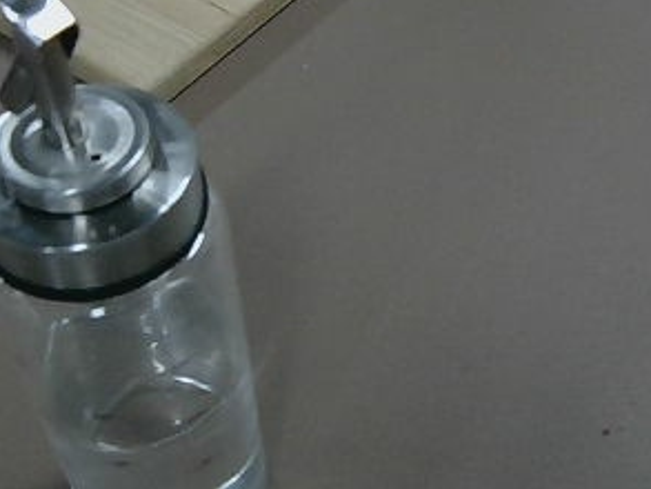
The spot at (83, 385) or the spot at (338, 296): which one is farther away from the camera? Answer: the spot at (338, 296)
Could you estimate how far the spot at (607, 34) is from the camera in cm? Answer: ~48.8 cm
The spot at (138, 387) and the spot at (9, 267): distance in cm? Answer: ~4.7 cm
